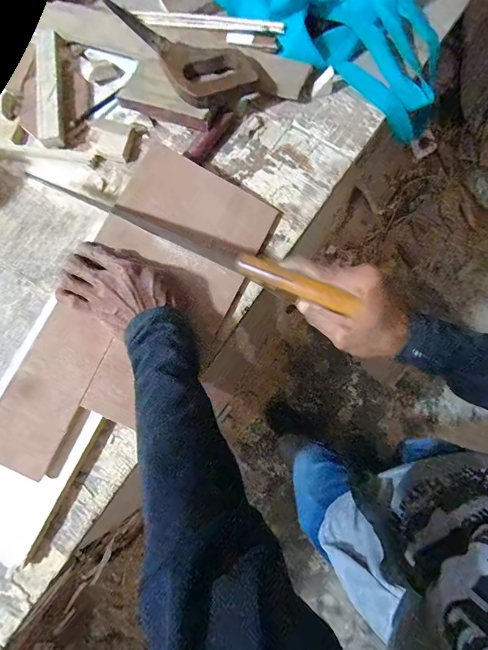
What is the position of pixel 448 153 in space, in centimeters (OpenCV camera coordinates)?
(72.2, -60.7, 121.6)

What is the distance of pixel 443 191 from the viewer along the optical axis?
1237 millimetres

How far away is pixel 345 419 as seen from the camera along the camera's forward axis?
1.200 metres

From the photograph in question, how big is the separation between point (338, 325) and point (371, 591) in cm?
33.4

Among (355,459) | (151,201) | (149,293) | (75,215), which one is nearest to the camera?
(149,293)

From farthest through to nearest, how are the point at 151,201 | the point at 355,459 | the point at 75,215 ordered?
1. the point at 355,459
2. the point at 75,215
3. the point at 151,201

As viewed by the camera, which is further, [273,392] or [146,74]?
[273,392]

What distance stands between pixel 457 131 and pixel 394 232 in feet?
1.254

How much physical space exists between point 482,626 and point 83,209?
557mm

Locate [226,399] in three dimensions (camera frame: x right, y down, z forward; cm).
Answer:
(-6.2, 25.6, 118.7)

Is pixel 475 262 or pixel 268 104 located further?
pixel 475 262

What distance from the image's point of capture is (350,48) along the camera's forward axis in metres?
0.467

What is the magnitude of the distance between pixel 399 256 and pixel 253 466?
926 millimetres

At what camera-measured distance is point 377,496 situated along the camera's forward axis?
0.511m

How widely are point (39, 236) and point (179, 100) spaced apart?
26.0 centimetres

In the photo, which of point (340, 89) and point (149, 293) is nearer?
point (149, 293)

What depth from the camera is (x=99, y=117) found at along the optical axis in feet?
1.619

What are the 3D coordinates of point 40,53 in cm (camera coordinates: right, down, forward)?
(-29.4, -39.2, 49.6)

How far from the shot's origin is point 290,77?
1.535 feet

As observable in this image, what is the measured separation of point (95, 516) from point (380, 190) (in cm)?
131.3

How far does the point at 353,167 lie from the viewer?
4.139 feet

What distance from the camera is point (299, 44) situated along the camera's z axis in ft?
1.525

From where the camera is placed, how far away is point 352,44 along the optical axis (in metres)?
0.463
